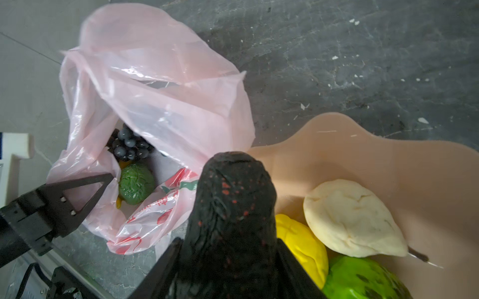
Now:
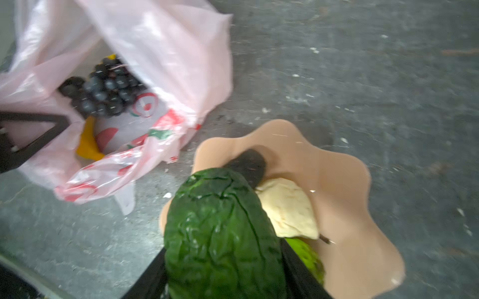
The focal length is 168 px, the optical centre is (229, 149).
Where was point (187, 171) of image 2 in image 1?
hidden
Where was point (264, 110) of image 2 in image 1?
[302, 106]
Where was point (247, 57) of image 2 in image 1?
[272, 55]
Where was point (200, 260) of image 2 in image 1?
moved
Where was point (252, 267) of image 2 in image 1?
moved
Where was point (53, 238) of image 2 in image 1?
[120, 263]
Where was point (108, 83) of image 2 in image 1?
hidden
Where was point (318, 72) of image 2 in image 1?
[365, 46]
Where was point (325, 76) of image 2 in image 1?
[375, 48]
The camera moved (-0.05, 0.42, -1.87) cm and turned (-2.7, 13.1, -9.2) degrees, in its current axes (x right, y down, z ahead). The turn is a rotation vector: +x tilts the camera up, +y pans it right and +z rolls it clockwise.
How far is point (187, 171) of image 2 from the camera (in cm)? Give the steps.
Same point in image 1: hidden, so can't triangulate
Estimated depth: about 27.5 cm
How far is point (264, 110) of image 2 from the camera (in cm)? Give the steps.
Same point in image 1: (302, 106)
Lens distortion: small
Without the rotation = (302, 106) rotated by (2.7, -13.1, 9.2) degrees = (266, 109)
Disparity in x = 266 - 264 = 2 px, too small to triangulate
Estimated depth: about 27.7 cm
